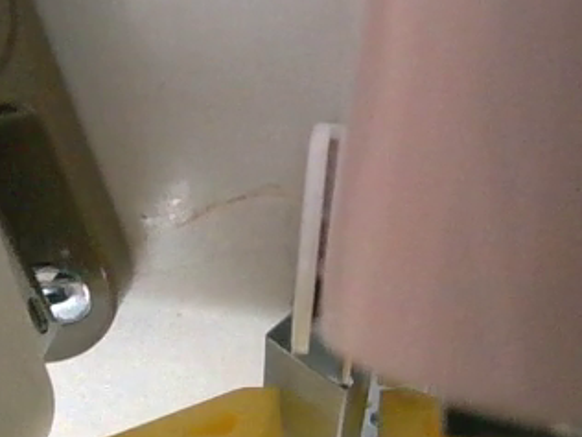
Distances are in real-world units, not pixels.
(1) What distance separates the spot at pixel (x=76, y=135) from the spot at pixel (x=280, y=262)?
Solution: roughly 0.032m
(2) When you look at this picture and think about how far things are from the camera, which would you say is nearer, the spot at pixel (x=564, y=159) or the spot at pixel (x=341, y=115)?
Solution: the spot at pixel (x=564, y=159)
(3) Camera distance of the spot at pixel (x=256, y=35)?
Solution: roughly 0.085m
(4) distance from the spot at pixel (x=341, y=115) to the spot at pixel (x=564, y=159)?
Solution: roughly 0.044m
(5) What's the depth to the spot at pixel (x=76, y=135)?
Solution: roughly 0.090m
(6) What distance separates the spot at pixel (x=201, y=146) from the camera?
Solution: roughly 0.093m
